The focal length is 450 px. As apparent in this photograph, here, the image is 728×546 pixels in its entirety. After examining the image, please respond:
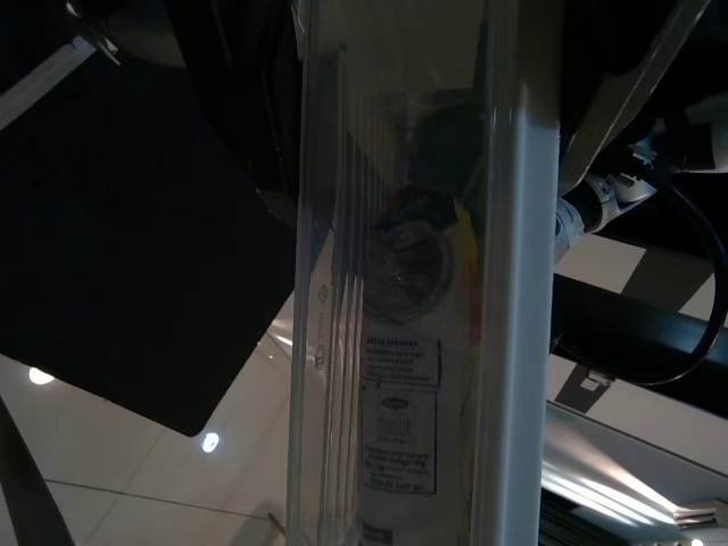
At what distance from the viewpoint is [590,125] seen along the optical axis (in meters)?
0.07

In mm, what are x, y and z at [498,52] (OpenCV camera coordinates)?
(22, -37, 74)

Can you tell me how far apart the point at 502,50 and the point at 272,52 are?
3.7 centimetres

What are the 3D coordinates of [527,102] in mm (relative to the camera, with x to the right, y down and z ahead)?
(26, -29, 73)

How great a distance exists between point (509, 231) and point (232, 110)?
5.4cm

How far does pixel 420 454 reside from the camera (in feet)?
0.33

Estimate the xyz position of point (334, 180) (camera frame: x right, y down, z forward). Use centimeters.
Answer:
(-0.6, -1.9, 8.7)

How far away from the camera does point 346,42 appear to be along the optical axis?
0.271 feet

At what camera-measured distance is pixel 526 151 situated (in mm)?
74

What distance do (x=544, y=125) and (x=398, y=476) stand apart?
0.08 meters

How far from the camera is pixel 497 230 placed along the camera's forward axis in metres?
0.09

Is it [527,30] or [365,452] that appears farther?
[365,452]

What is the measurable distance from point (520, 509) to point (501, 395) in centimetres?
2.4

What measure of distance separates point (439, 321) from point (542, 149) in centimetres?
3.6

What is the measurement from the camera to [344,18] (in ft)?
0.27

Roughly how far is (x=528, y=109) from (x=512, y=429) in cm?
6.0

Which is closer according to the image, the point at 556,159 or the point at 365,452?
the point at 556,159

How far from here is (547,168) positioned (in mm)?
76

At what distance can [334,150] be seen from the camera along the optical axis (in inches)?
3.33

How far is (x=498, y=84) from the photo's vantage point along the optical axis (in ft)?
0.24
